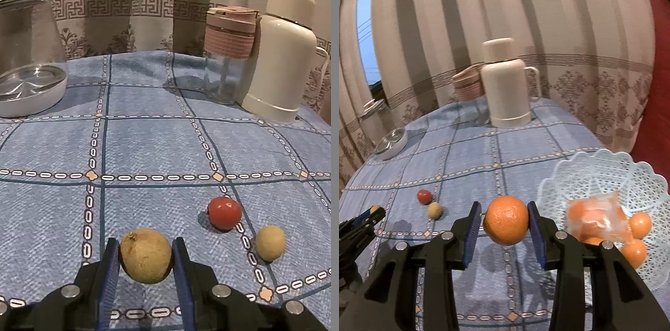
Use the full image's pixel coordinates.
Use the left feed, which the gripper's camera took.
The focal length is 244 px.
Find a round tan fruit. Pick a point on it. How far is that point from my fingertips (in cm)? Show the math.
Where the fingertips would meet: pixel (145, 246), depth ≈ 13.1 cm
Round tan fruit: pixel (146, 255), depth ≈ 10.8 cm
Ahead = object depth - fingertip depth = 10.8 - 13.1 = -2.3 cm
Right of the fingertips ≈ 0.1 cm
Down from the fingertips ≈ -0.1 cm
Distance = √(ahead² + right² + down²) = √((-2.3)² + 0.1² + (-0.1)²) = 2.3 cm
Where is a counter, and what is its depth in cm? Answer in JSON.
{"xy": [29, 214], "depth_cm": 18.9}
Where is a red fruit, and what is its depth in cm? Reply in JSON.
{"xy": [224, 212], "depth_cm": 18.5}
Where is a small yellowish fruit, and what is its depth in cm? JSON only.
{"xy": [270, 242], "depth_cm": 16.4}
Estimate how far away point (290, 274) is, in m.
0.160
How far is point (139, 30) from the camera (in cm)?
42.7
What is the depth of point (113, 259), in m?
0.105
